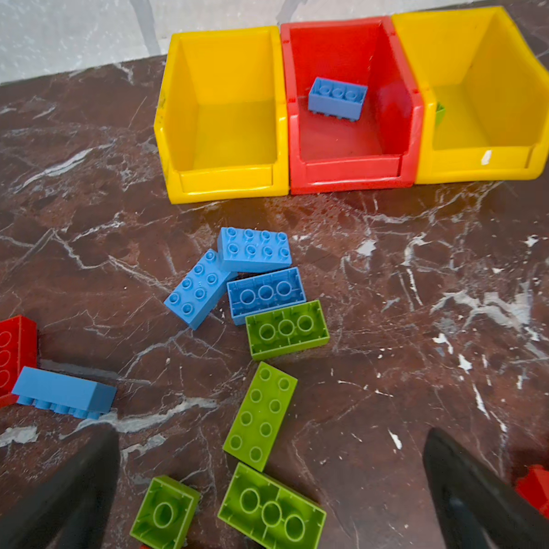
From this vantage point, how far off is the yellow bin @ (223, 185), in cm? 30.4 cm.
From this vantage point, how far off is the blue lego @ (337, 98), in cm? 36.6 cm.
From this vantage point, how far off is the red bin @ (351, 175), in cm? 30.0 cm.
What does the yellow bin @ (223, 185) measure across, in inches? 4.7 in.
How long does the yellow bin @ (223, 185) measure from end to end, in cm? 18.5 cm.
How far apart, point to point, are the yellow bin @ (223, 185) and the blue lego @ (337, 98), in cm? 18.1 cm.
